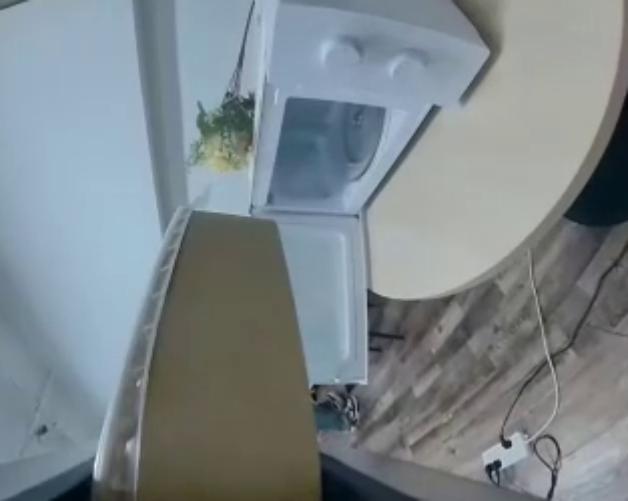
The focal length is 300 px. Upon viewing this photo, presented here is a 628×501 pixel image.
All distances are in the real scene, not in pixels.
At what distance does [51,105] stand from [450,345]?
2250 mm

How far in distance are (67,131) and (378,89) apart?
5.240 ft

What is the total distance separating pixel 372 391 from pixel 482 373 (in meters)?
1.073

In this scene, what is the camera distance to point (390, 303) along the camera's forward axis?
1.972 meters

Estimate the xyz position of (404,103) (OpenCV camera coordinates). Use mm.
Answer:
(120, -185, 386)

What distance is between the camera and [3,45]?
0.816 metres

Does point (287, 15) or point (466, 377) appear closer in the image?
point (287, 15)

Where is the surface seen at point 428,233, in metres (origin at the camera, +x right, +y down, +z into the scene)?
(0.171, -0.027, 0.471)

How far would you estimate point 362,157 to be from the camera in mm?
592

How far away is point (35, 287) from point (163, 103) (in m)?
1.742

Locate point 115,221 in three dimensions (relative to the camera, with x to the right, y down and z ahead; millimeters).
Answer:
(-1162, -208, 1546)

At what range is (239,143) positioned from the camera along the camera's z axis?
49.1cm

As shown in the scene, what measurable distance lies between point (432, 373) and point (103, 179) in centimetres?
201.7

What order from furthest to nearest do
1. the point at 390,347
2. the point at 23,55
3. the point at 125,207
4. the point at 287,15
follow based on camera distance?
the point at 390,347, the point at 125,207, the point at 23,55, the point at 287,15

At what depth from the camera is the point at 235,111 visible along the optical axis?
1.607ft

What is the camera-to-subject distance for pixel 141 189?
1.476 metres

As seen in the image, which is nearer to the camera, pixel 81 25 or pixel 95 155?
pixel 81 25

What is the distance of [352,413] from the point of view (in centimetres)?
247.2

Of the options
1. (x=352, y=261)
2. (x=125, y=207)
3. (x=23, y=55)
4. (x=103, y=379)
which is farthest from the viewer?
(x=103, y=379)

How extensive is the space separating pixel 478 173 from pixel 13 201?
7.175 feet

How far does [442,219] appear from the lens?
0.439 m

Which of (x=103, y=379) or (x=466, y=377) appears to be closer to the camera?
(x=466, y=377)

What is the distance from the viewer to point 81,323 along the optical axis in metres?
1.978
